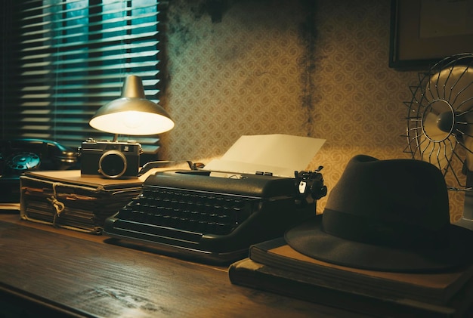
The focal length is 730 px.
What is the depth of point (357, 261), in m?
1.002
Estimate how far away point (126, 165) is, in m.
1.474
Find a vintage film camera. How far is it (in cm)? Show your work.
Location: (110, 159)
Edge pixels: (80, 158), (139, 159)
Size in the image = √((139 − 80)² + (159 − 158)²) = 59 px
True size ≈ 12.0 cm
Distance from the camera = focal length × true size / size in the image = 730 × 12.0 / 59 = 148.5 cm
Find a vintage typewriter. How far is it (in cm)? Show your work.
Location: (214, 212)
Edge pixels: (105, 226), (326, 192)
Size in the image = √((326 − 105)² + (226 − 192)²) = 224 px
True size ≈ 37.9 cm
Distance from the camera = focal length × true size / size in the image = 730 × 37.9 / 224 = 123.5 cm
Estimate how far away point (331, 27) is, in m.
1.530
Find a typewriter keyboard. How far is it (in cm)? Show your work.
Location: (186, 213)
Edge pixels: (116, 216), (257, 207)
Size in the image = √((257 − 116)² + (216 − 207)²) = 141 px
True size ≈ 23.9 cm
Distance from the camera = focal length × true size / size in the image = 730 × 23.9 / 141 = 123.7 cm
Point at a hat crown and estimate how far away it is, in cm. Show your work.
Location: (389, 203)
Edge pixels: (327, 202), (448, 205)
Size in the image = √((448 − 327)² + (205 − 202)²) = 121 px
True size ≈ 17.2 cm
Distance from the camera = focal length × true size / size in the image = 730 × 17.2 / 121 = 103.8 cm
